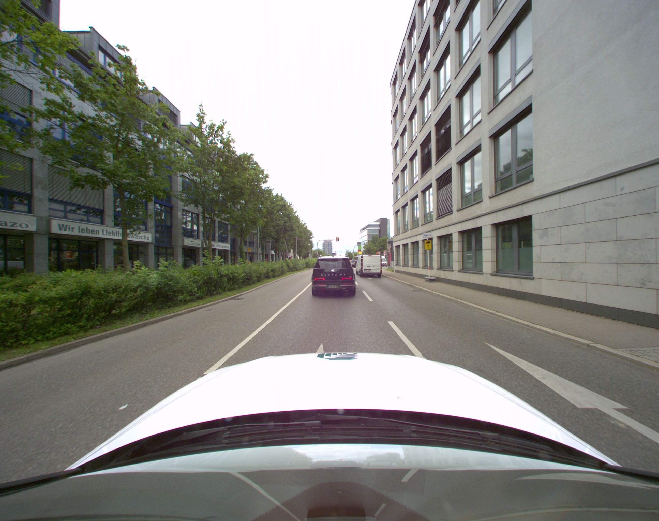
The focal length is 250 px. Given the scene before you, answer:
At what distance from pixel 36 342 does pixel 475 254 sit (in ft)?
46.5

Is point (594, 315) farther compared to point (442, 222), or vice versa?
point (442, 222)

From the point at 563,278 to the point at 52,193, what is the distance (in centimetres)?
2283

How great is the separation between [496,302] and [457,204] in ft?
21.1

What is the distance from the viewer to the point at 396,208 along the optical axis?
25561 mm

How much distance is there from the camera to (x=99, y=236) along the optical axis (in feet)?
51.3

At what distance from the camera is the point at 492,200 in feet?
32.7

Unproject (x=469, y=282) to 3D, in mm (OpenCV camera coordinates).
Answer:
(6429, 1084, 11713)

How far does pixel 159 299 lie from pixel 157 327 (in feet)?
6.90

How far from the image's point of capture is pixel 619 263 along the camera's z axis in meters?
5.50

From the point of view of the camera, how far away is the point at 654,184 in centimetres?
487

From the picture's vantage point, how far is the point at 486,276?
10.4m

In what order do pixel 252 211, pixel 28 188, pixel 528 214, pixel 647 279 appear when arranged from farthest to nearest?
pixel 252 211
pixel 28 188
pixel 528 214
pixel 647 279

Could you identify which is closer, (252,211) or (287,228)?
(252,211)

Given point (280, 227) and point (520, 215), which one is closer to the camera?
point (520, 215)

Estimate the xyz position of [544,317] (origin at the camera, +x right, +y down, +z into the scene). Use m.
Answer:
(5.11, 1.40, 5.99)

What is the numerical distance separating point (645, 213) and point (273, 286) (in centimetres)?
1467

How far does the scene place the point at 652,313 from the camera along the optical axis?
497 cm

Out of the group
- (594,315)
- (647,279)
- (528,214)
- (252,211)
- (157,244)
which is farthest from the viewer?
(252,211)

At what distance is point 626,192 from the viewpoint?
536 cm

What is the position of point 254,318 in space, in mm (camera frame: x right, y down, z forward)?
(-2193, 1613, 6771)

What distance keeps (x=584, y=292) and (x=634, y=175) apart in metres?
2.80

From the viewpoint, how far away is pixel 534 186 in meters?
7.81
